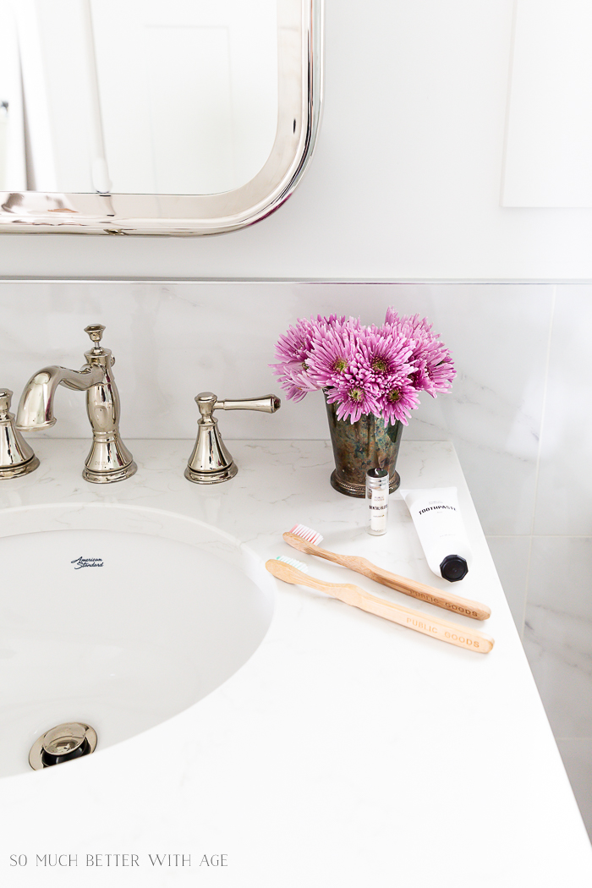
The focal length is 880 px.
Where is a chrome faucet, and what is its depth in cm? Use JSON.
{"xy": [97, 409], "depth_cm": 88.0}
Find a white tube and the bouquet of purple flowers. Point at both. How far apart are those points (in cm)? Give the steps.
White tube: at (441, 530), depth ≈ 75.7 cm
Bouquet of purple flowers: at (364, 365), depth ≈ 76.7 cm
Difference across the image ≈ 15.6 cm
Depth difference = 76.7 − 75.7 = 1.0 cm
Total distance = √(difference across the image² + depth difference²) = √(15.6² + 1.0²) = 15.6 cm
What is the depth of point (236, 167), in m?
0.861
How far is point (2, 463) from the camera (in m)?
0.896
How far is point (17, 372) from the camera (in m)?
0.965
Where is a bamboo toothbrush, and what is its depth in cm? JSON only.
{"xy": [382, 607], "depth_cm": 68.7}
